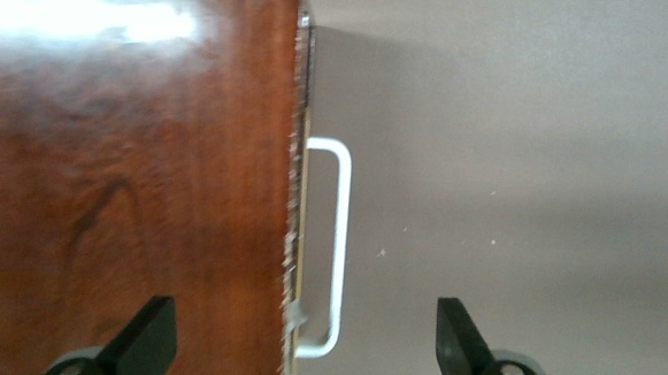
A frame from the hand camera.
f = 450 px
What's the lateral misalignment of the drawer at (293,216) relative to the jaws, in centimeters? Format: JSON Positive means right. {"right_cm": -1.4}
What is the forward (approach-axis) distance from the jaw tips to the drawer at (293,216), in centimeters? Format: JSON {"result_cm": 10.4}
